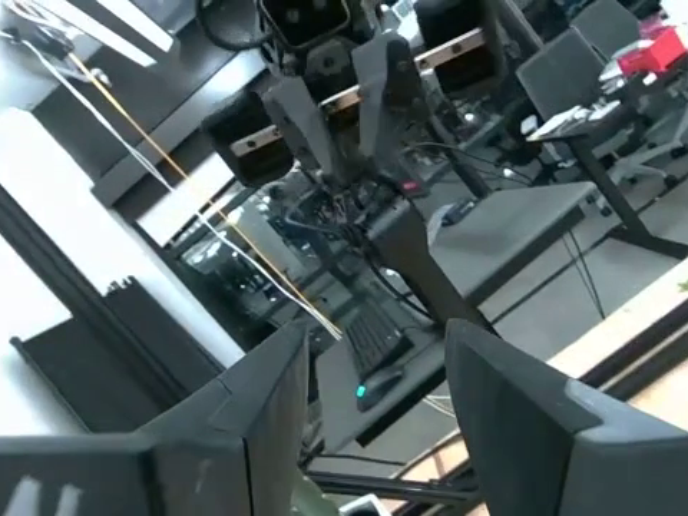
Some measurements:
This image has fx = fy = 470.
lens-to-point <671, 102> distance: 10.8 feet
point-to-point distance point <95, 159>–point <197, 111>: 2.9 feet
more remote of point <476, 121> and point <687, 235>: point <476, 121>
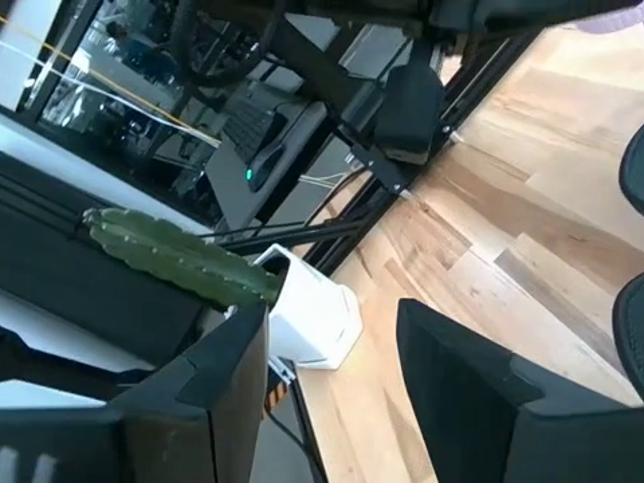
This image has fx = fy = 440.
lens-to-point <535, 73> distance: 1.9 feet
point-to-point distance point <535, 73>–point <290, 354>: 1.6 feet
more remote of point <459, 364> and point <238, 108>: point <238, 108>
